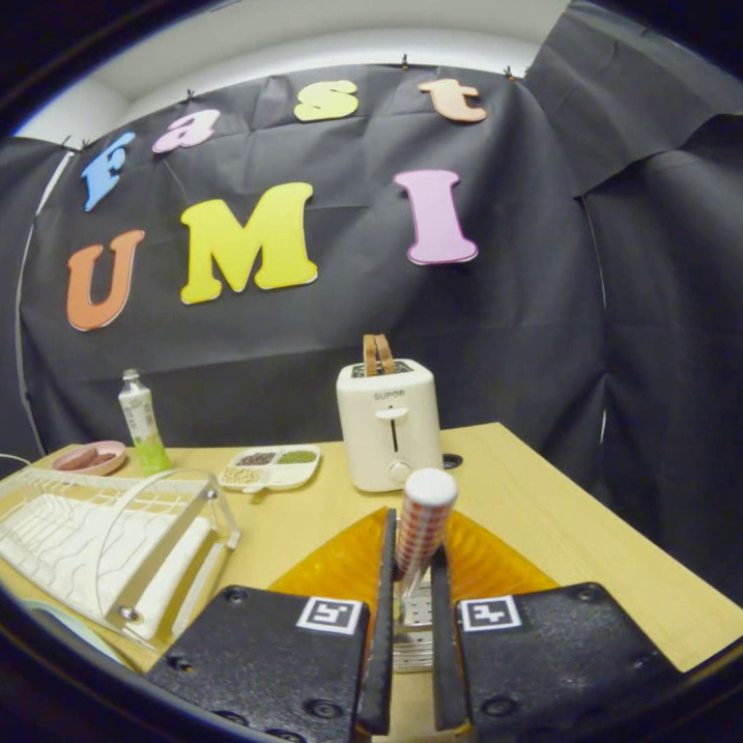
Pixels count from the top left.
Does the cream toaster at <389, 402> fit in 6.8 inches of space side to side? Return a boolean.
True

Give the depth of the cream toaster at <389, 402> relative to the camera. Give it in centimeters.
38.3 centimeters.

